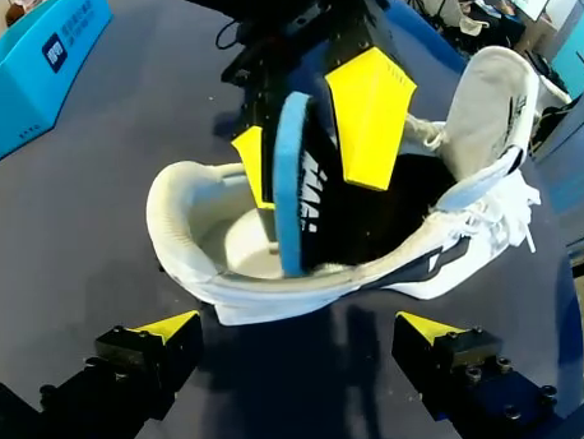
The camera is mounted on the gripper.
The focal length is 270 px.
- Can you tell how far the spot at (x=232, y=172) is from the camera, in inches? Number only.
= 5.0
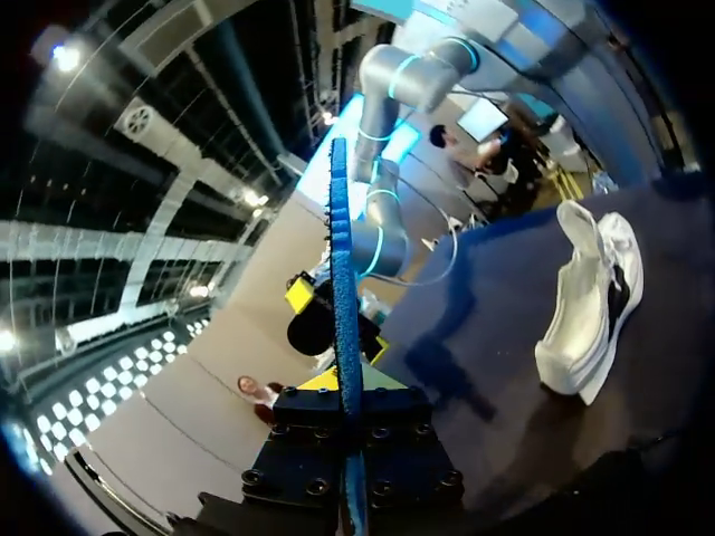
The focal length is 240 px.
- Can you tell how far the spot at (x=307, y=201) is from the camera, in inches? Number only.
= 91.1
